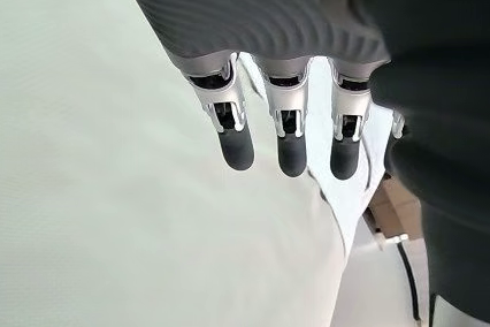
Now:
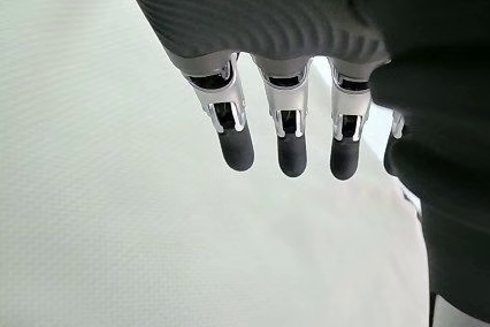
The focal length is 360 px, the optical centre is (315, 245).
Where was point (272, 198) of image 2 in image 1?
[111, 155]
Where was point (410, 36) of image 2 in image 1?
on the gripper
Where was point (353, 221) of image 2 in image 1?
[224, 190]
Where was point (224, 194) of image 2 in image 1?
[40, 144]
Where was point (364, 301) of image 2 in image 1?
[218, 271]
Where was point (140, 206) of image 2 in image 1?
out of view
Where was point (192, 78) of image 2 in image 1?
on the gripper
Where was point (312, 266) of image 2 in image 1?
[155, 233]
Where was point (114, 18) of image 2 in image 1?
out of view
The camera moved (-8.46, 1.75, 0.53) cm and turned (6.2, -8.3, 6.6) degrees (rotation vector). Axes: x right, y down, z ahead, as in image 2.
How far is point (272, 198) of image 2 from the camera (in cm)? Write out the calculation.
In image 1: (111, 155)
Lens distortion: small
With the camera's turn undone = (111, 155) rotated by (-6.2, 8.3, -6.6) degrees = (172, 219)
Disparity in x = 172 - 272 = -100 px
Pixels from centre = 172 - 315 = -143 px
Depth = (focal length * move right - pixels from centre * move ahead) / disparity = (360 * (-8.46) - (-143) * 0.53) / (-100) = (-3045.6 - (-75.79)) / (-100) = -2969.81 / (-100) = 29.7 cm
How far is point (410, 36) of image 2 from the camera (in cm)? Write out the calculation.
In image 1: it moves with the camera, so can't triangulate
Depth ≈ 5.3 cm
